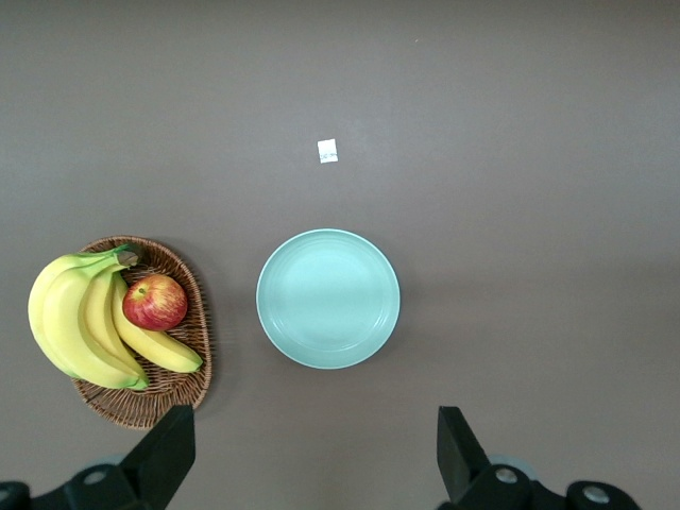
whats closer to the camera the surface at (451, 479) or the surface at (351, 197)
surface at (451, 479)
